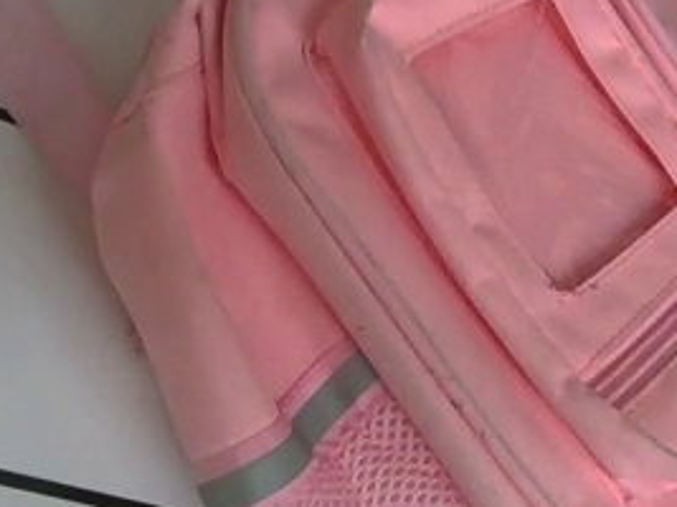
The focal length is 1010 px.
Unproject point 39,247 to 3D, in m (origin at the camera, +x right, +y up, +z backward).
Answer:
(-0.083, 0.002, -0.283)

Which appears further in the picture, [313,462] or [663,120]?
[663,120]

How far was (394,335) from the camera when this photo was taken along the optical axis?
23.9 cm

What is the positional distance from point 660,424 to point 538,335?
3.9cm

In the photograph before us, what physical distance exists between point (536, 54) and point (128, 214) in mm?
127

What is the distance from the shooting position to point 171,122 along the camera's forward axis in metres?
0.248

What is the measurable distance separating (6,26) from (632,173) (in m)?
0.191

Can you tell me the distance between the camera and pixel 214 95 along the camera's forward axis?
0.251 meters

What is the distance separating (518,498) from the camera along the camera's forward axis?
23.8 cm

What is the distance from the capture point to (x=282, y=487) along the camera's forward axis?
0.239 m

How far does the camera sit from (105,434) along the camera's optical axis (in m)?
0.273

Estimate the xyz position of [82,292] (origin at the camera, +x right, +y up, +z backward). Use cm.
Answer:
(-7.1, -1.1, -28.4)

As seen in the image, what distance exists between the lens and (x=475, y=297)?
241mm

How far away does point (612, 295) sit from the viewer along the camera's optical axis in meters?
0.264

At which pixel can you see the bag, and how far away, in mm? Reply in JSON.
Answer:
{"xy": [597, 280], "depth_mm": 263}

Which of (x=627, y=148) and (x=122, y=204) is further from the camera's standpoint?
(x=627, y=148)

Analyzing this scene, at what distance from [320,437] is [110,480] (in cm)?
6.3
